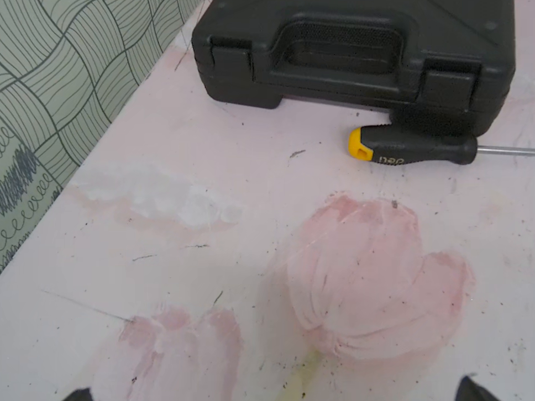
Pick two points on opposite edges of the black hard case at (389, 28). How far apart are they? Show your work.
Real span ~ 22.3 cm
Edges: (196, 26), (514, 30)
Span in pixels = sqrt((514 - 196)**2 + (30 - 26)**2) = 318 px
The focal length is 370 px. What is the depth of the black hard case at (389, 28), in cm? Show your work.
Distance = focal length * real span / span in pixels = 370 * 22.3 / 318 = 25.9 cm
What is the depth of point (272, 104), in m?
0.314
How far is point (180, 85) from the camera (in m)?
0.353
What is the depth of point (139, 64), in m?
0.426
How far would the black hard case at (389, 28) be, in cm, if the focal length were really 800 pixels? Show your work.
Distance = focal length * real span / span in pixels = 800 * 22.3 / 318 = 56.1 cm
